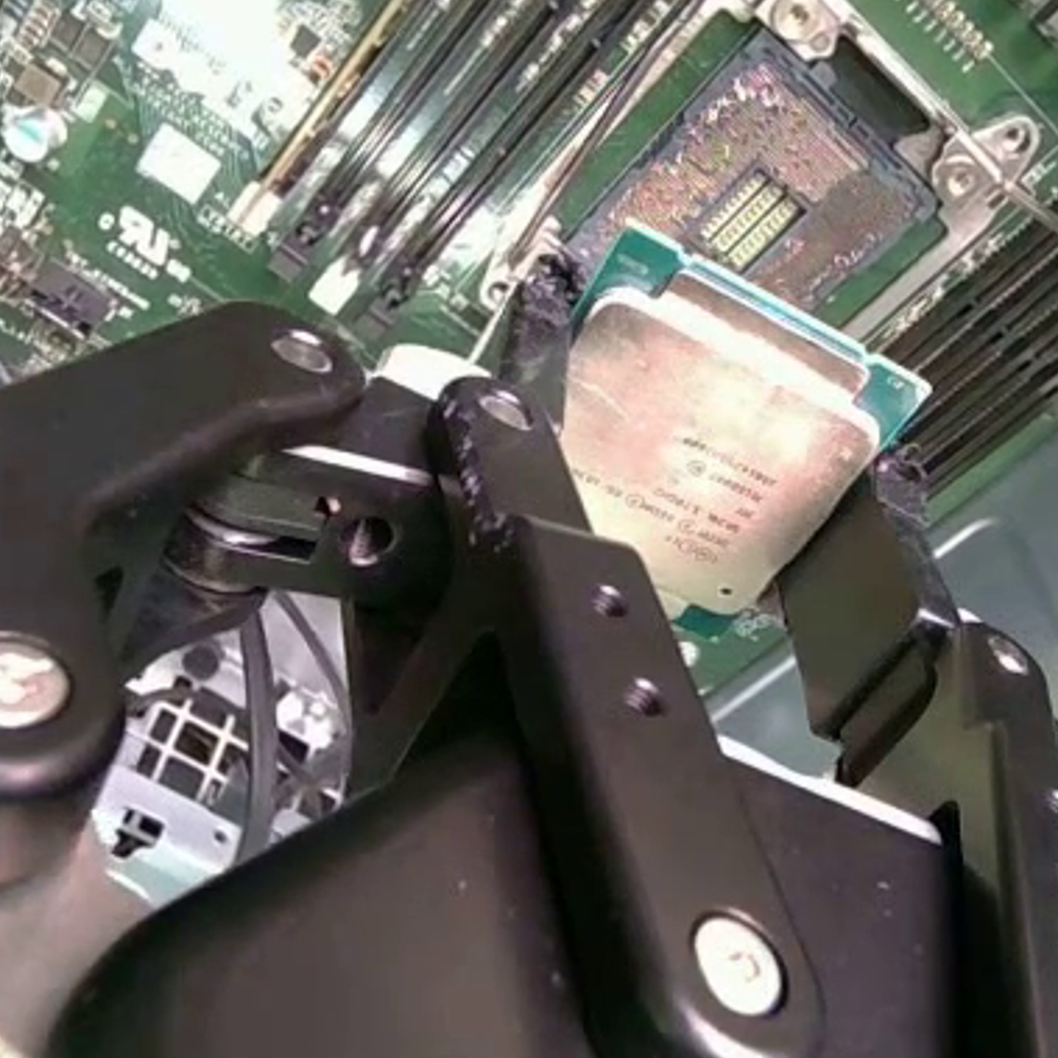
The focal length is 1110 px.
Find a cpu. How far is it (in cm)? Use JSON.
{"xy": [732, 445], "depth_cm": 14.3}
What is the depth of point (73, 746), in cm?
6.2
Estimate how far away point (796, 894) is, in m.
0.079
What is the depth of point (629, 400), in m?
0.143
